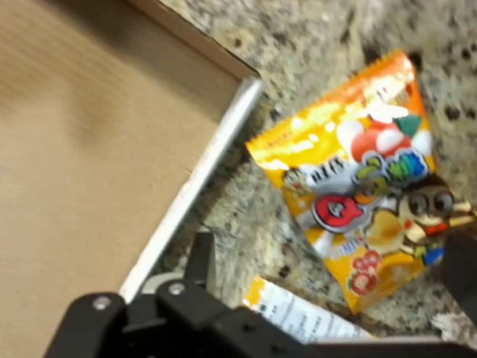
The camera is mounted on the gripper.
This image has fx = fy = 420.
How long does the yellow-orange cartoon-printed packet at [346, 157] measure from end to end (cm)? Reply in plain English.
Answer: The true length of the yellow-orange cartoon-printed packet at [346, 157], not its pixel size, is 10.9 cm.
Before I do anything, I need to know how wide the yellow-orange cartoon-printed packet at [346, 157] is. (Unit: cm) Reply in plain English.
Answer: The true width of the yellow-orange cartoon-printed packet at [346, 157] is 7.5 cm.
